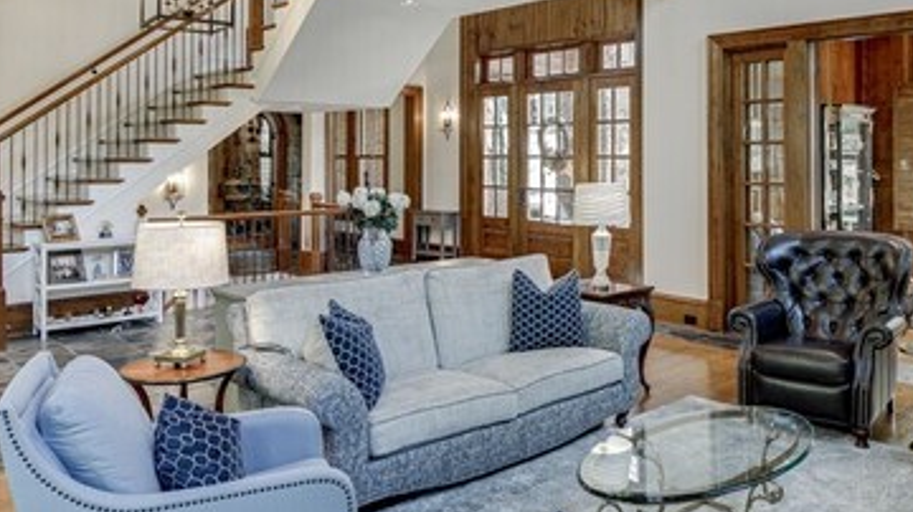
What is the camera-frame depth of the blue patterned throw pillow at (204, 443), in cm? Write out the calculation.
Edge pixels: (175, 395), (175, 491)
Physical size across the line of sight: about 24.7 cm
Apparent size = 491 - 395 = 96 px
Focal length: about 820 px
Depth = focal length * physical size / apparent size = 820 * 24.7 / 96 = 211.0 cm
